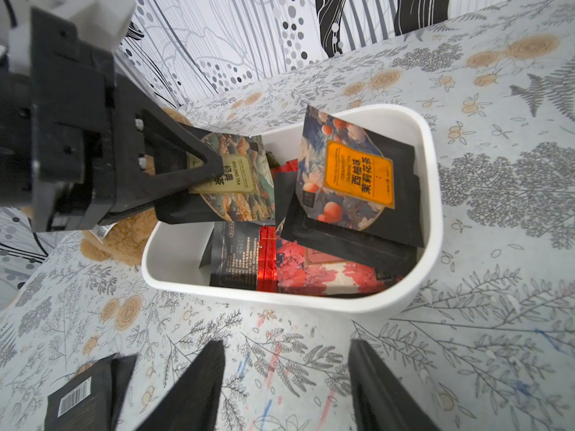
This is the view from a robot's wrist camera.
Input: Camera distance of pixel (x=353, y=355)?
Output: 0.091 metres.
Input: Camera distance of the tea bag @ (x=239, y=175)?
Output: 0.192 metres.
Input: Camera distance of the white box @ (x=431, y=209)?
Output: 0.131 metres.
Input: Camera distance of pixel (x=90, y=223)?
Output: 0.137 metres.
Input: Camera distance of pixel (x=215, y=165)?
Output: 0.174 metres.
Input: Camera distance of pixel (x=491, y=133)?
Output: 0.217 metres.
